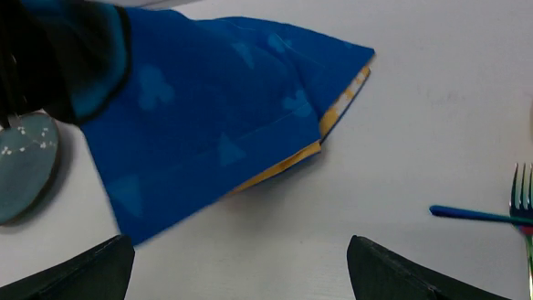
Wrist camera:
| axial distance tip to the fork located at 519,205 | 5in |
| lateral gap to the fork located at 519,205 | right 10in |
